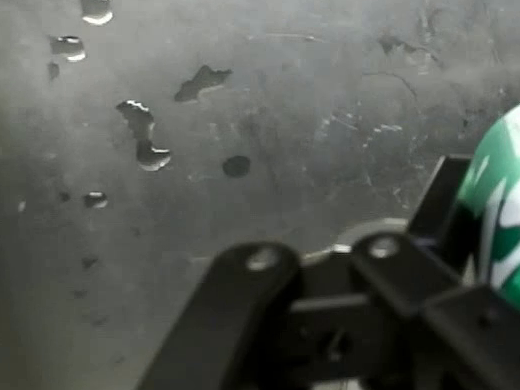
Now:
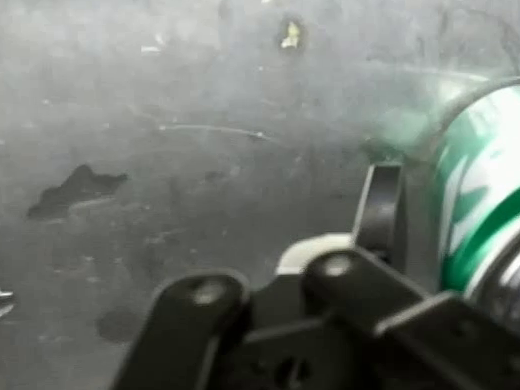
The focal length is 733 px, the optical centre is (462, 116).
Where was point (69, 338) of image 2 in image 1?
[206, 176]
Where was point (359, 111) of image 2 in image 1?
[373, 17]
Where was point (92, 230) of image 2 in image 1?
[214, 106]
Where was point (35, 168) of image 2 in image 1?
[176, 69]
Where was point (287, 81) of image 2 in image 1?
[325, 1]
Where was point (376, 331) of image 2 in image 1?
on the gripper
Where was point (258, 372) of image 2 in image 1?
on the gripper
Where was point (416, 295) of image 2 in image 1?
on the gripper
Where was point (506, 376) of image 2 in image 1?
on the gripper
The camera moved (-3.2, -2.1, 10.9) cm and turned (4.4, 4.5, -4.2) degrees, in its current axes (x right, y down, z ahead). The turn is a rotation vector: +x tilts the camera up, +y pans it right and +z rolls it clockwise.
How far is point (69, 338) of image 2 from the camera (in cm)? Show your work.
In image 1: (206, 176)
Lens distortion: small
Without the rotation = (206, 176) rotated by (-4.4, -4.5, 4.2) degrees = (131, 214)
Parallax in y = 214 - 338 = -124 px
Pixels from centre = 214 - 116 = 98 px
Depth = (focal length · move down - pixels from centre · move ahead) / parallax = (733 · (-2.1) - 98 · 10.9) / (-124) = (-1539.3 - 1068.2) / (-124) = -2607.5 / (-124) = 21.0 cm
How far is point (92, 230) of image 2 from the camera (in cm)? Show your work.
In image 1: (214, 106)
Lens distortion: small
Without the rotation = (214, 106) rotated by (-4.4, -4.5, 4.2) degrees = (147, 142)
Parallax in y = 142 - 230 = -88 px
Pixels from centre = 142 - 116 = 26 px
Depth = (focal length · move down - pixels from centre · move ahead) / parallax = (733 · (-2.1) - 26 · 10.9) / (-88) = (-1539.3 - 283.4) / (-88) = -1822.7 / (-88) = 20.7 cm
